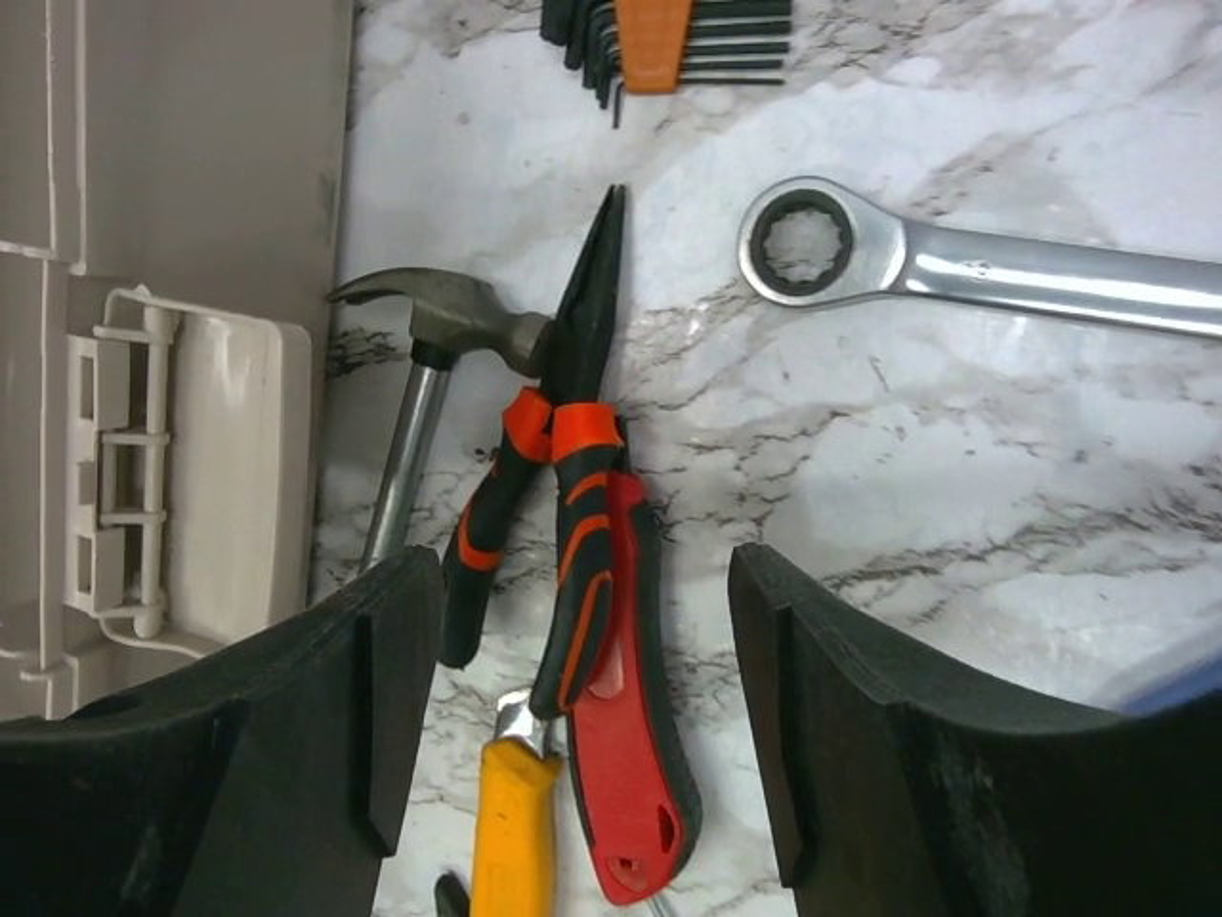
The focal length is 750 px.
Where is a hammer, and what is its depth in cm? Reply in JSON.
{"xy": [461, 316], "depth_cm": 23.5}
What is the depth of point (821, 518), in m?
0.226
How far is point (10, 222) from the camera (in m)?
0.189
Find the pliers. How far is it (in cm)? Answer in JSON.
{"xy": [558, 421], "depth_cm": 22.5}
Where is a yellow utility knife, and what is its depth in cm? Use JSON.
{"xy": [516, 831], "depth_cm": 25.8}
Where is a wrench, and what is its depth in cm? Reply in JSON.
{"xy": [892, 256], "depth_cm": 20.2}
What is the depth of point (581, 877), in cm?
27.3
